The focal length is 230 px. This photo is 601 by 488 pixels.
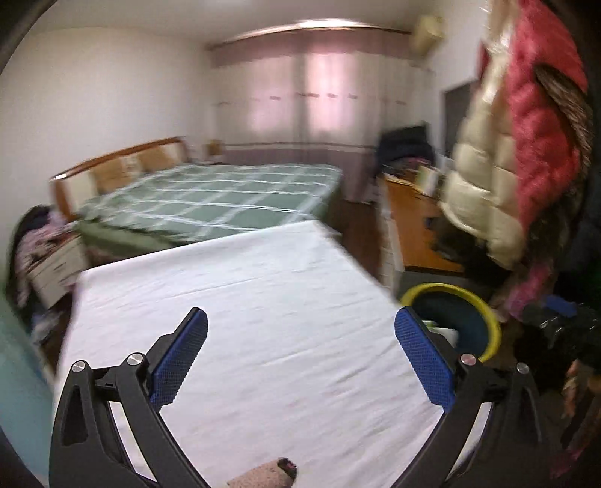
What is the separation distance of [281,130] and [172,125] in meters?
1.558

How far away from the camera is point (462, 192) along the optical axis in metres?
0.478

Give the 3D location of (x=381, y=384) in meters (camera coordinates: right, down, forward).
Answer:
(0.104, 0.171, 0.239)

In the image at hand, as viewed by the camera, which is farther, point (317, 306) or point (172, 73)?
point (172, 73)

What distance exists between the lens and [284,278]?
431 millimetres

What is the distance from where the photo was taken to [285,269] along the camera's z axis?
0.454m

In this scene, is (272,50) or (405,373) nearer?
(405,373)

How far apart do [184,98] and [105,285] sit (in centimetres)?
336.9

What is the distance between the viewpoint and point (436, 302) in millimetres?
468

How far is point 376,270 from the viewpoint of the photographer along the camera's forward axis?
1.769m

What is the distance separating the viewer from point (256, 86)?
2.705 m

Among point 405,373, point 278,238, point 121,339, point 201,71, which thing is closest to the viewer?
point 405,373

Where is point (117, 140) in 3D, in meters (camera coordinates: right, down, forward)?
(-2.007, -1.189, 1.774)

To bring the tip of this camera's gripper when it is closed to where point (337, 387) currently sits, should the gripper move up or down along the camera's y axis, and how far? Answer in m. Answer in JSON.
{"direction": "down", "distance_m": 0.135}

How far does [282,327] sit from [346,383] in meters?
0.127

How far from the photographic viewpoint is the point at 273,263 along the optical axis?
47.4 cm

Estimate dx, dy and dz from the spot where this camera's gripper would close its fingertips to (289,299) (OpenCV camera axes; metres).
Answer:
(-0.014, 0.053, 0.252)

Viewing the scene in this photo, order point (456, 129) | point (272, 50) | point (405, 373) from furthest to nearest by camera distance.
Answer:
point (272, 50) > point (456, 129) > point (405, 373)

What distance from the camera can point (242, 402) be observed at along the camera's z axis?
0.222 metres

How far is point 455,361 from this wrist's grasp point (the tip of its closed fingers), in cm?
8.9

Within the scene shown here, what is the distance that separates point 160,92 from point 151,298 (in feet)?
10.305

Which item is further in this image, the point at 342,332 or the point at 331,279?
the point at 331,279

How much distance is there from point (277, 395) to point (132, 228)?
4.402 ft

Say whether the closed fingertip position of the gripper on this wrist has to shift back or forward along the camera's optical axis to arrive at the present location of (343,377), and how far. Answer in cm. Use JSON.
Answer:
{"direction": "forward", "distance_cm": 12.3}

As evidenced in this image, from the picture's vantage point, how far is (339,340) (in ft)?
1.007

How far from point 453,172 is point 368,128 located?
2.477 m

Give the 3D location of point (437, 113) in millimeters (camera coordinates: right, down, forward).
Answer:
(1736, -1678, 2140)
